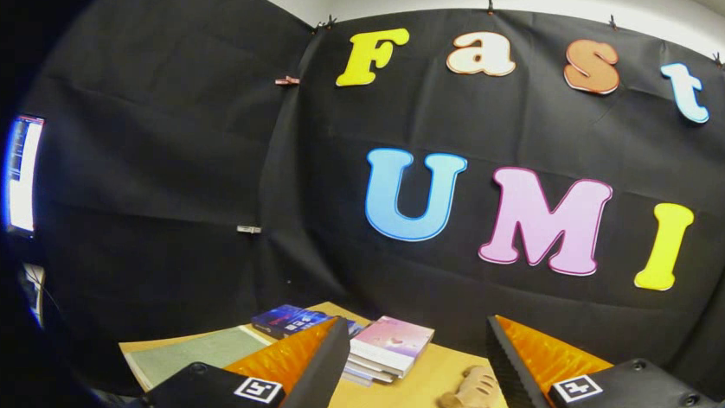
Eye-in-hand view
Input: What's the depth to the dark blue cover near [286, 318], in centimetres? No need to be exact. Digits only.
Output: 74
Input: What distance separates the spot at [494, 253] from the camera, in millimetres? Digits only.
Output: 746
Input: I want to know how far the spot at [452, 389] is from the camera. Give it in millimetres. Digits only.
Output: 503
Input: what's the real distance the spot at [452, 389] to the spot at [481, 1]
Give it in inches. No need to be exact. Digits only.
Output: 65
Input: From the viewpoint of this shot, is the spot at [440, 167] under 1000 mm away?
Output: Yes
